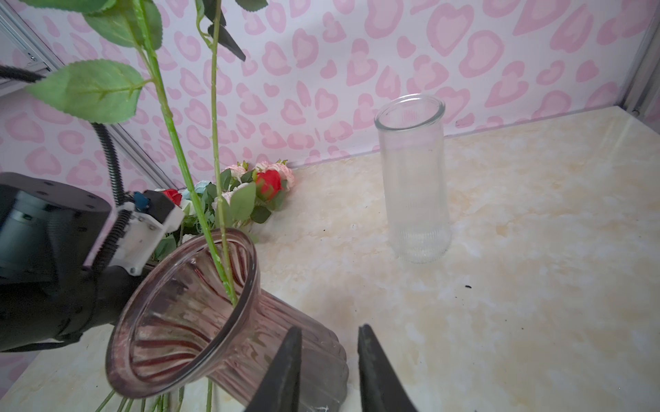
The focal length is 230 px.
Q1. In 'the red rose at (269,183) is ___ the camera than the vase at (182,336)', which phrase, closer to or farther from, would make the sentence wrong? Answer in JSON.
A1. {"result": "closer to"}

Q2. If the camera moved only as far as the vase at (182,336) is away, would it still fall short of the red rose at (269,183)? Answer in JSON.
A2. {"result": "yes"}

